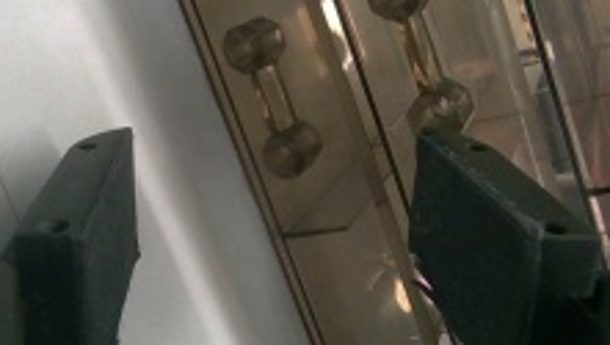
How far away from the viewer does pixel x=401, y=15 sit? Roughly 0.113 m from the viewpoint.
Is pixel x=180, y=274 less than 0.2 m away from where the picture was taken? yes
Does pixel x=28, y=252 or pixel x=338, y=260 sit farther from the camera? The farther one is pixel x=338, y=260.
